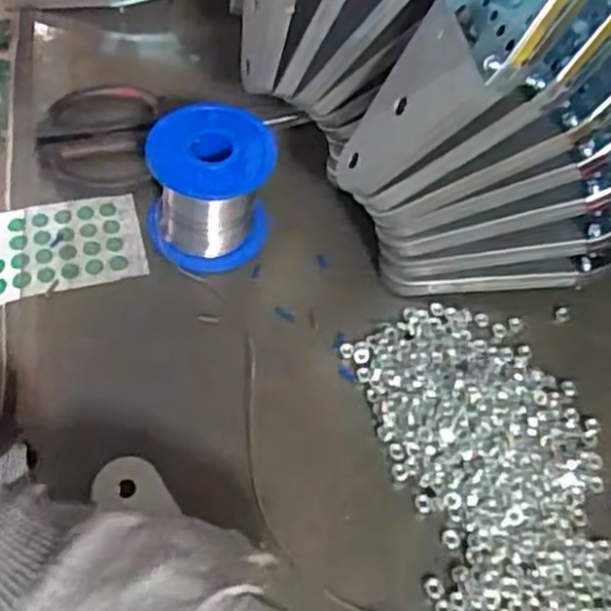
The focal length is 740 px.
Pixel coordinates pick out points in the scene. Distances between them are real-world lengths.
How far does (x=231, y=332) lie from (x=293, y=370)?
0.118 feet

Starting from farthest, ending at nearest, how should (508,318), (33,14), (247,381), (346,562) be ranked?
(33,14), (508,318), (247,381), (346,562)

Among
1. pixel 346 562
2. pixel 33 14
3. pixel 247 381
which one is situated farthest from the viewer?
pixel 33 14

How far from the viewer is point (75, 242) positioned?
39.9 centimetres

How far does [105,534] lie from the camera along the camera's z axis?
0.259 m

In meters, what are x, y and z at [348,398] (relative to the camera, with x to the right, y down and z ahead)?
(0.019, 0.043, 0.373)

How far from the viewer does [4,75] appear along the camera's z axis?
1.674 metres

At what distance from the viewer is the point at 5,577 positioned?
0.246 metres

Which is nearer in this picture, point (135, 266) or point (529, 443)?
point (529, 443)

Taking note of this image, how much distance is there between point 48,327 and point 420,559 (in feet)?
0.658

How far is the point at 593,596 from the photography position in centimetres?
33.9

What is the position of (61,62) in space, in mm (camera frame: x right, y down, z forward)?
(-173, -172, 493)

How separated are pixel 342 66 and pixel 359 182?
0.061 metres

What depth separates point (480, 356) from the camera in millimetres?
386

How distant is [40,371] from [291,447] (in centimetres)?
12.4

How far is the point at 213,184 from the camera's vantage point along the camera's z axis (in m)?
0.357

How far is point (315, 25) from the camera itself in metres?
0.336

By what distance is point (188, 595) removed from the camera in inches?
9.72

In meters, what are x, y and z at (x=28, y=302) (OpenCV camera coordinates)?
(-0.144, -0.002, 0.376)

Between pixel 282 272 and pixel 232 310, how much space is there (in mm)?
38

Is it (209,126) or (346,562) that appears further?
(209,126)

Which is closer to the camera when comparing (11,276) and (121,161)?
(11,276)

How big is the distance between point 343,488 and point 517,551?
73mm
